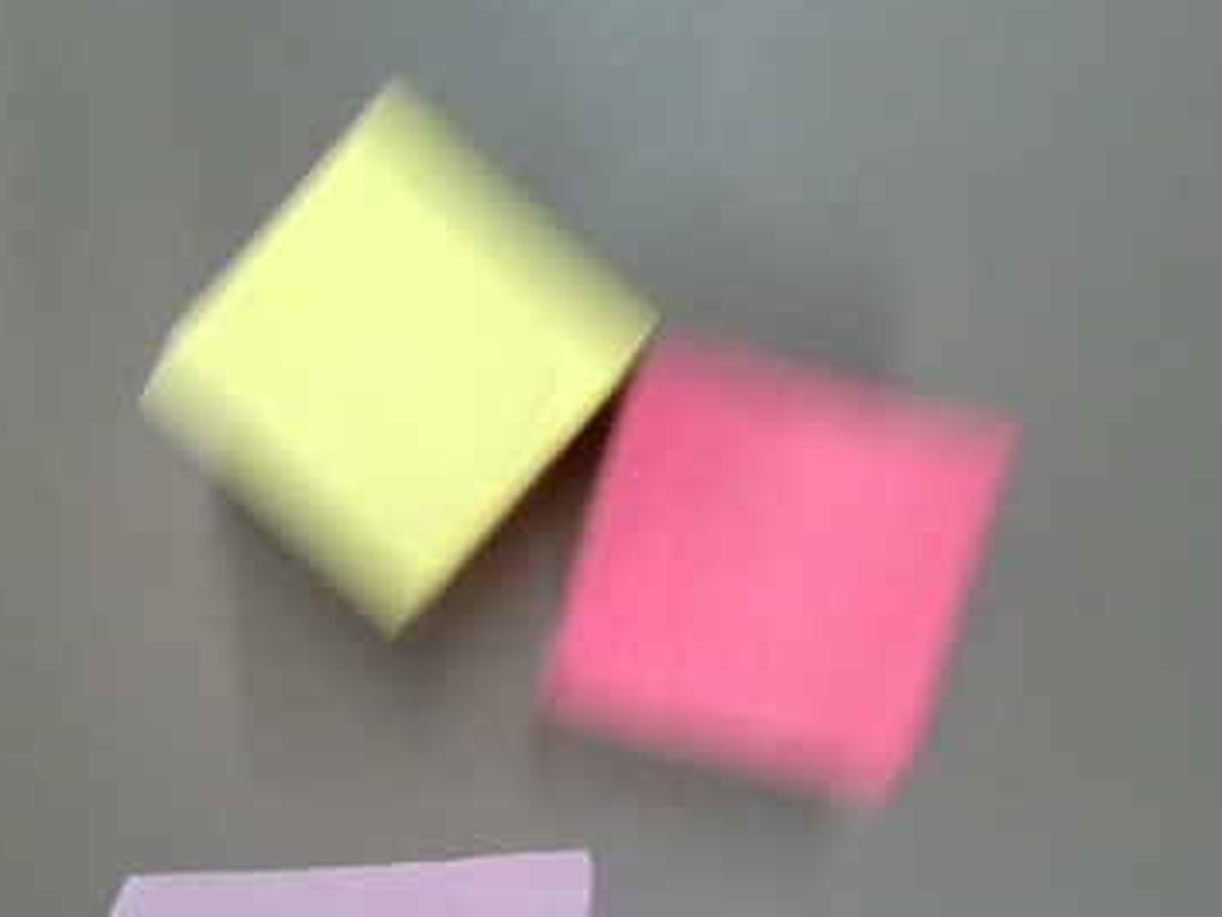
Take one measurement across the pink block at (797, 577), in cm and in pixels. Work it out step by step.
Actual size ≈ 6.4 cm
Edge pixels: (588, 517), (954, 623)
Apparent size = sqrt((954 - 588)^2 + (623 - 517)^2) = 381 px
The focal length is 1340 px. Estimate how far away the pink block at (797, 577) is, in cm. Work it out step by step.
Depth = focal length * actual size / apparent size = 1340 * 6.4 / 381 = 22.5 cm
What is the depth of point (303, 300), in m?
0.230
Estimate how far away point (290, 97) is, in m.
0.291
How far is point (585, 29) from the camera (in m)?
0.284
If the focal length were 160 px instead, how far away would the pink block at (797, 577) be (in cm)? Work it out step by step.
Depth = focal length * actual size / apparent size = 160 * 6.4 / 381 = 2.7 cm
